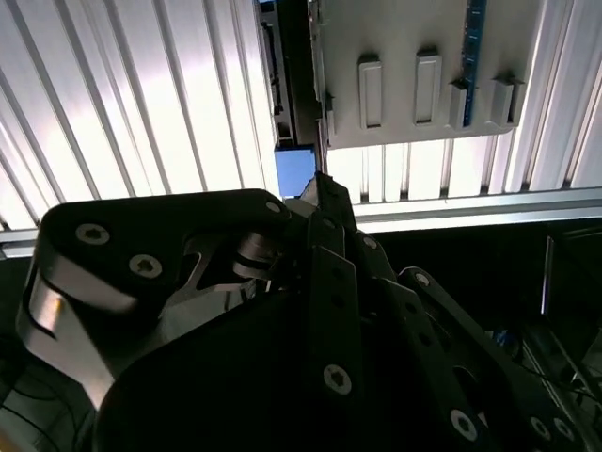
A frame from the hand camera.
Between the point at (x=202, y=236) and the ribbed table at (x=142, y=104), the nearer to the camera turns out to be the point at (x=202, y=236).
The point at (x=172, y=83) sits 324 mm from the camera.
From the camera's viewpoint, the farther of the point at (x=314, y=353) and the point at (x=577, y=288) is the point at (x=577, y=288).
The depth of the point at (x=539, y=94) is 319 mm.
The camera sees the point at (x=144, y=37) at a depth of 305 mm.
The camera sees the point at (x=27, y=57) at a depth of 316 mm.
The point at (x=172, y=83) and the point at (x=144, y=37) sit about 41 mm from each other.
